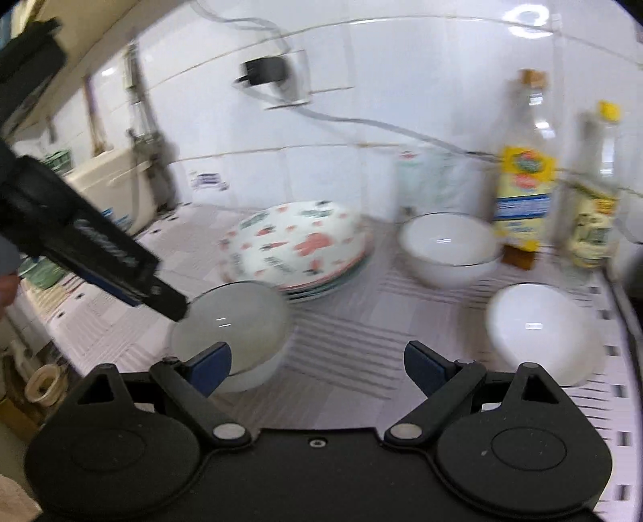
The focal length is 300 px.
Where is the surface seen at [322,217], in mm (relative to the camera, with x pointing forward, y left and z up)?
(440, -5, 90)

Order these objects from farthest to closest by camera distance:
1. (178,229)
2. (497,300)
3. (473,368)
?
(178,229)
(497,300)
(473,368)

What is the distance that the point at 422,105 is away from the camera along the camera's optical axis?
35.6cm

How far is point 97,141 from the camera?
0.692 meters

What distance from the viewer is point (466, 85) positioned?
1.011 ft

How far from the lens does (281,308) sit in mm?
272

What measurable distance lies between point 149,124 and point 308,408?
73.1 centimetres

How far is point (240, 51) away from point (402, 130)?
32.0 cm

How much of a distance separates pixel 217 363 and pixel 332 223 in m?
0.340

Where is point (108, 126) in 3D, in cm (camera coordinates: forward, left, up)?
(66.3, 64.9, 46.6)

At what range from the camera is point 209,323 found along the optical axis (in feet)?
0.939

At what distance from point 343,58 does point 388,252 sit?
0.302 m

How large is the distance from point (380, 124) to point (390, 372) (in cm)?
35.0

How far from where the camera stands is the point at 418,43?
29.8 centimetres

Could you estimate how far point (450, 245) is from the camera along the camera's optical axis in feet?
1.168

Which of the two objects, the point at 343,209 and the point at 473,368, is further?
the point at 343,209

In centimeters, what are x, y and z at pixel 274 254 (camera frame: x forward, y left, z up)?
(40.1, 6.0, 3.2)

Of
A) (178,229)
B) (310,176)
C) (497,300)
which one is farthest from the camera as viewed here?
(178,229)

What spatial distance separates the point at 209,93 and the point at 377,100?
0.335 metres

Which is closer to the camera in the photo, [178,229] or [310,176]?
[310,176]

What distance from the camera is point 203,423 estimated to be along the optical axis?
5.8 centimetres

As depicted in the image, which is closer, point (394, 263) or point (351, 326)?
point (351, 326)

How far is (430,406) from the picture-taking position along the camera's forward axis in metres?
0.066
